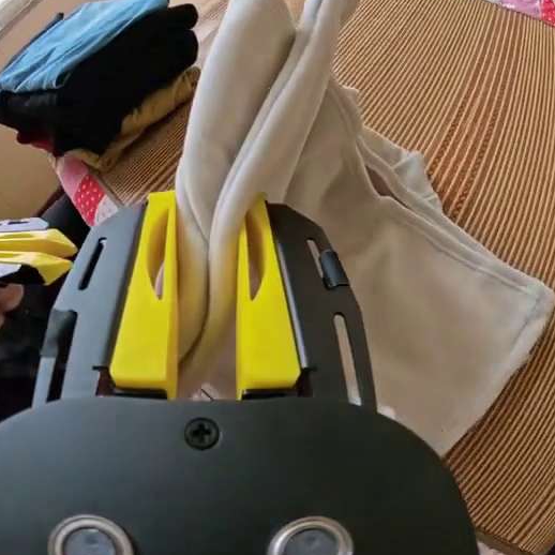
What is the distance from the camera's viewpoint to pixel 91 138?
0.395 m

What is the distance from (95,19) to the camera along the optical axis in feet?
1.071

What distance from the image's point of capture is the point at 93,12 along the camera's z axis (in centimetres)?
34.2

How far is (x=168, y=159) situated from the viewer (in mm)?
440

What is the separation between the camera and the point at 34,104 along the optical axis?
0.309 m

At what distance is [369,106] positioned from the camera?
1.311ft

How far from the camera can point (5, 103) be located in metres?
0.325

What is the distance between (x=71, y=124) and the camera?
349 millimetres
